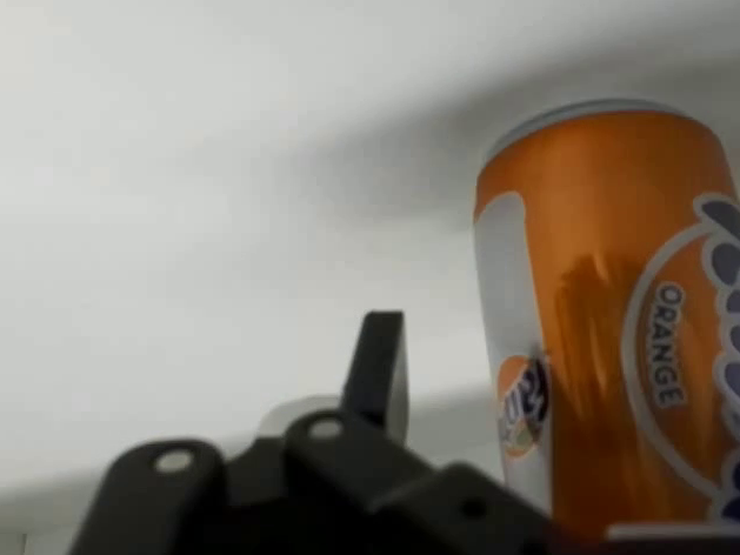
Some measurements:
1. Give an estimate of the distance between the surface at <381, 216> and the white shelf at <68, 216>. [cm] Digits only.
6.7
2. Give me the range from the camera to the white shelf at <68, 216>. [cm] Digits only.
19.3
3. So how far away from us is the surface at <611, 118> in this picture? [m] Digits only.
0.154
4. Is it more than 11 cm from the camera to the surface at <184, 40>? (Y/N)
Y
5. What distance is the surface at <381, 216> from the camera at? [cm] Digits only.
19.8
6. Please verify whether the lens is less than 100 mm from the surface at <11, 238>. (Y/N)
N
